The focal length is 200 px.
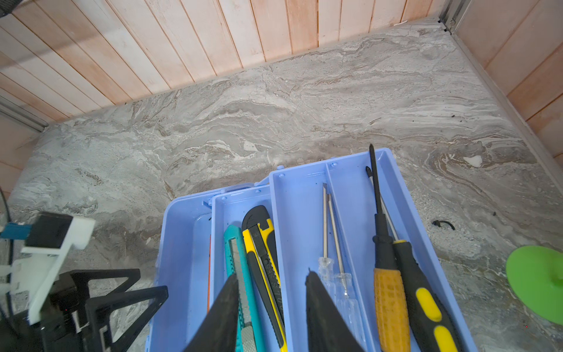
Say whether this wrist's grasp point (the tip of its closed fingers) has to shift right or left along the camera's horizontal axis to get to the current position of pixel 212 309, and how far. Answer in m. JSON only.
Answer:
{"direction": "left", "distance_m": 0.019}

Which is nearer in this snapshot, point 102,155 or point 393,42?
point 393,42

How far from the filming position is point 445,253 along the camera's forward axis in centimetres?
25.3

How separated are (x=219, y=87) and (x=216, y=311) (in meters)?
0.505

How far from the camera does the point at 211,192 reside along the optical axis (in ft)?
0.961

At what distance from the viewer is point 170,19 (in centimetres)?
43.3

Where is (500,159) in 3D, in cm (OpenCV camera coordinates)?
(33.4, -1.8, 28.1)

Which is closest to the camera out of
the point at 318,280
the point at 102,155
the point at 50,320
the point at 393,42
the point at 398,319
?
the point at 318,280

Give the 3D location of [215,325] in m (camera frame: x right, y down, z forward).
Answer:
(-0.017, 0.047, 0.065)

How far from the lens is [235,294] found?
0.272ft

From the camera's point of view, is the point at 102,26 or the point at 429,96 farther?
the point at 102,26

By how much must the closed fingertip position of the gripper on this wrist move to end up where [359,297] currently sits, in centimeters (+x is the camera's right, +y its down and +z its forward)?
(7.6, 4.5, 6.5)

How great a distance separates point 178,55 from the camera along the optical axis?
1.633ft

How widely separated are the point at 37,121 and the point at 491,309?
1.135 meters

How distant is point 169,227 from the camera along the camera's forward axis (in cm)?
29.4

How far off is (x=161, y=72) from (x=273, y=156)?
409mm

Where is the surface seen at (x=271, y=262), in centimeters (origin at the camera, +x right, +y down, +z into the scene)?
(0.4, 9.1, 21.4)

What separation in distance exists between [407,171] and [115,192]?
1.889 ft

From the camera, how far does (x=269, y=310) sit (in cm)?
19.7

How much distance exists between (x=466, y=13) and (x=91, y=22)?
2.593 feet

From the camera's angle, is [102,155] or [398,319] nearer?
[398,319]

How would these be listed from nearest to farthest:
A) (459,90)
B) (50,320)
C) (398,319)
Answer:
1. (398,319)
2. (50,320)
3. (459,90)

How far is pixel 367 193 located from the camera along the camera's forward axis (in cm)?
20.3

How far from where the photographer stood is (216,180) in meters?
0.386

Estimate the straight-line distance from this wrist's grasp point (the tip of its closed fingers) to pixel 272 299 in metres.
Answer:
0.128

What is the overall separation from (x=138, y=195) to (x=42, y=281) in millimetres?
261

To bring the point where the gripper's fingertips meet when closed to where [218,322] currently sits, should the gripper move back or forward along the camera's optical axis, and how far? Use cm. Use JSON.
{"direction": "back", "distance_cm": 2.8}
